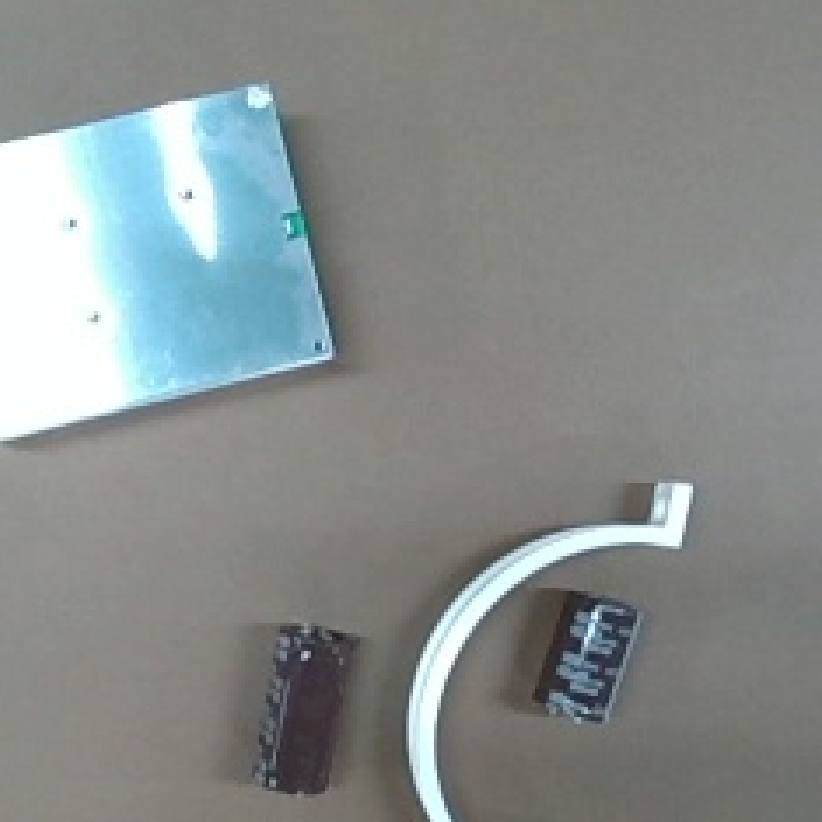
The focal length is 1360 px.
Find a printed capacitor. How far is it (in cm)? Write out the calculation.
Location: (596, 659)
Edge pixels: (569, 717), (605, 600)
Span in pixels = sqrt((605 - 569)**2 + (717 - 600)**2) = 122 px
True span ~ 4.7 cm
Distance from the camera = focal length * true span / span in pixels = 1360 * 4.7 / 122 = 52.4 cm
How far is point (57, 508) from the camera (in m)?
0.523
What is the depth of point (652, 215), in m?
0.528
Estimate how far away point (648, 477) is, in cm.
54.2
